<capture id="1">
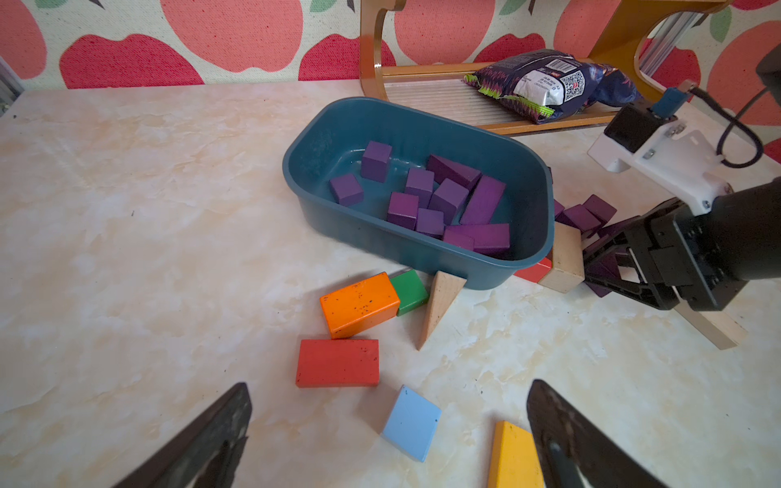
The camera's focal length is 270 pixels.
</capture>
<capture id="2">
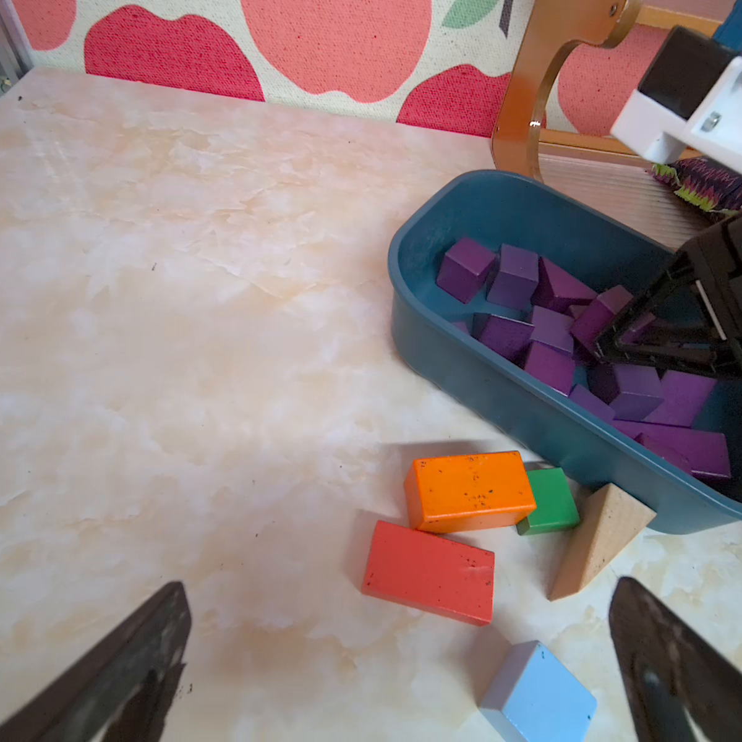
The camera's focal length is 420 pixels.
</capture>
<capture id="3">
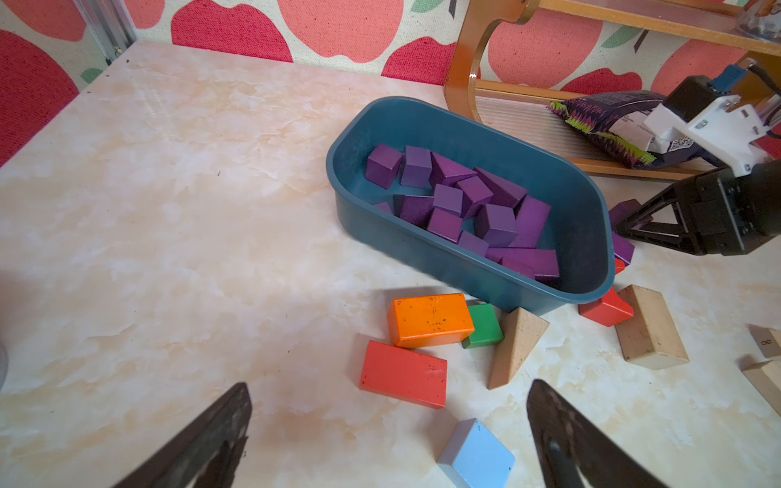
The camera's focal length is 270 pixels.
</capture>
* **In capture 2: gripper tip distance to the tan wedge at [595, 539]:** 146 mm.
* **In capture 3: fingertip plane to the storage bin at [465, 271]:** 121 mm.
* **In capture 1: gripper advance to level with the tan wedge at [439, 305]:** 112 mm.
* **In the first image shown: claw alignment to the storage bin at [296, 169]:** Left by 84 mm, then up by 26 mm.
